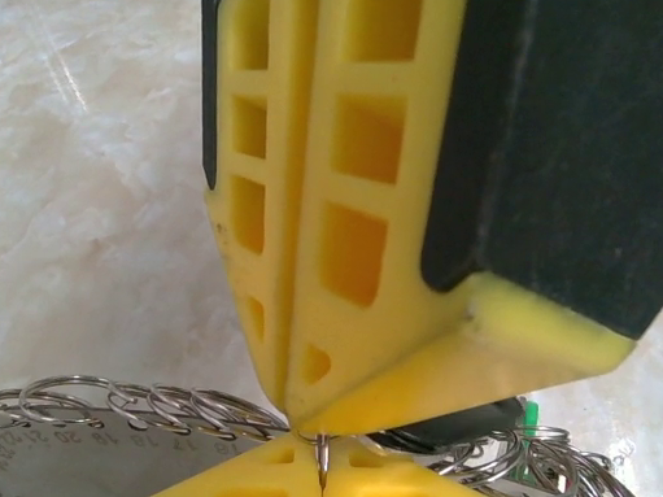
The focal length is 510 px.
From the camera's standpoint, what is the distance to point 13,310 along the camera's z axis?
254mm

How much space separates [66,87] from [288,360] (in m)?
0.40

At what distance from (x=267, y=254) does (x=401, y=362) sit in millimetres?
25

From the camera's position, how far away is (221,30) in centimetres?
7.3

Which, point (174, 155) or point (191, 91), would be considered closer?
point (174, 155)

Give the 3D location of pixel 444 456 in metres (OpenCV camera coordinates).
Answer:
(0.021, 0.038, 0.092)

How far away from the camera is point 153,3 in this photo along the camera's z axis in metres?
0.47

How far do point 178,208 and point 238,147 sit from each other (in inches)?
9.39

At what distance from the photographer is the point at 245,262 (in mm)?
72

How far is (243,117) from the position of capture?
0.07m

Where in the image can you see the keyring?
(56,479)

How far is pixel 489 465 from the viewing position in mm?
99

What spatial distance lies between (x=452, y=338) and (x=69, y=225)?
298mm

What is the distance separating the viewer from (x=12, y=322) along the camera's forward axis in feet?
0.82

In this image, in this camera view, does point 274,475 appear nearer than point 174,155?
Yes

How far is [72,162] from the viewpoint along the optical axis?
32.8 cm

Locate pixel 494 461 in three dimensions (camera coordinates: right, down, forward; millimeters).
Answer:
(32, 42, 99)

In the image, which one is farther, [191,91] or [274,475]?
[191,91]
